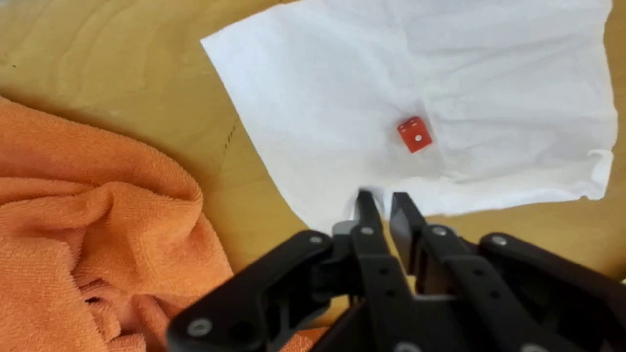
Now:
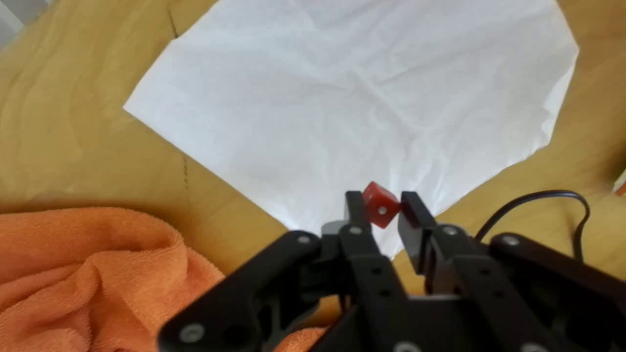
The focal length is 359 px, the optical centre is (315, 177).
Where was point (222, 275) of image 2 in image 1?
[221, 247]
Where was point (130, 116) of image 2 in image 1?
[206, 67]
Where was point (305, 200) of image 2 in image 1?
[326, 205]
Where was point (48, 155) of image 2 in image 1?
[111, 74]
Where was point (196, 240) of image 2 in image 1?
[210, 205]
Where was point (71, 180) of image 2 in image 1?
[120, 105]
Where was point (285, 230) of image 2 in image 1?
[295, 226]
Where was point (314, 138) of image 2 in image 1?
[358, 152]
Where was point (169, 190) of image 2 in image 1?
[207, 149]
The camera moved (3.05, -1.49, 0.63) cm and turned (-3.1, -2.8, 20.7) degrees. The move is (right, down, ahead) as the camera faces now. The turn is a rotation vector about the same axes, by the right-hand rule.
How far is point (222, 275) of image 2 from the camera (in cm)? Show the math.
Same point in image 1: (221, 247)
Lens distortion: small
With the camera's turn undone = (221, 247) rotated by (3.1, 2.8, -20.7) degrees = (267, 252)
Disparity in x = 267 − 222 = 45 px
Pixels from centre = 267 − 315 = -48 px
Depth = (focal length × move right − pixels from centre × move ahead) / disparity = (359 × 3.05 − (-48) × 0.63) / 45 = (1094.95 − (-30.24)) / 45 = 1125.19 / 45 = 25.0 cm
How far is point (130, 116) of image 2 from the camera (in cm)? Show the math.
Same point in image 1: (206, 67)
Lens distortion: small
With the camera's turn undone = (206, 67) rotated by (3.1, 2.8, -20.7) degrees = (188, 91)
Disparity in x = 188 − 130 = 58 px
Pixels from centre = 188 − 315 = -127 px
Depth = (focal length × move right − pixels from centre × move ahead) / disparity = (359 × 3.05 − (-127) × 0.63) / 58 = (1094.95 − (-80.01)) / 58 = 1174.96 / 58 = 20.3 cm
